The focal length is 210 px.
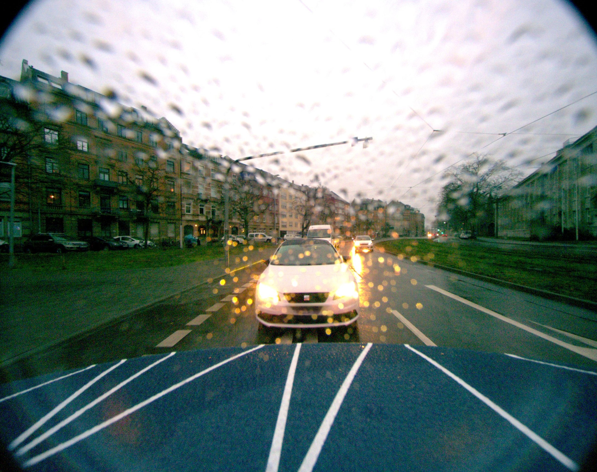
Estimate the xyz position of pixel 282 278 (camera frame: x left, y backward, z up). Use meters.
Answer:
(0.32, -3.76, -0.73)

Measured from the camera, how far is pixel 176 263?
1223 cm

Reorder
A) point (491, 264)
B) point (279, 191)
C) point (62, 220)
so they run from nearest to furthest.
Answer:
point (491, 264), point (62, 220), point (279, 191)

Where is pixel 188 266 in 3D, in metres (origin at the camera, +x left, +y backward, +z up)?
(5.82, -10.92, -1.46)

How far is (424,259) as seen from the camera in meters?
11.8

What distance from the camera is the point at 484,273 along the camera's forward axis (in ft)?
25.0

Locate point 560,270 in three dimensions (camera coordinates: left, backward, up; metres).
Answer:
(-10.10, -8.12, -1.23)

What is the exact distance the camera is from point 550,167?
110 ft

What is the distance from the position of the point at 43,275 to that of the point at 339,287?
471 inches

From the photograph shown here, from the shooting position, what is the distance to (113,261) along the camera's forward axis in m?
12.9

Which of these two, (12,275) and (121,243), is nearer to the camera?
(12,275)

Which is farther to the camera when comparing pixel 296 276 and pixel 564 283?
pixel 564 283

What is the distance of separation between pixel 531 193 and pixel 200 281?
202 feet

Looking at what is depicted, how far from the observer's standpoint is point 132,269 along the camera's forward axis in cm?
985

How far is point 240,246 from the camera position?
26247mm

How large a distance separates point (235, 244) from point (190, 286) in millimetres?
20230

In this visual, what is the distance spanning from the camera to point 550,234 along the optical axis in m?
26.1

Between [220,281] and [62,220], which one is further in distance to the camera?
[62,220]

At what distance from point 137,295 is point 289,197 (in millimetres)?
58141

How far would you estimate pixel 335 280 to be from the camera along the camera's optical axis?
361 cm

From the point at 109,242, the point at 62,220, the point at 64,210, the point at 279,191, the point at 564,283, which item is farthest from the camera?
the point at 279,191

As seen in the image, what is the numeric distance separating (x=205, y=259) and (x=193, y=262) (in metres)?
1.76

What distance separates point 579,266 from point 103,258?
25.4m
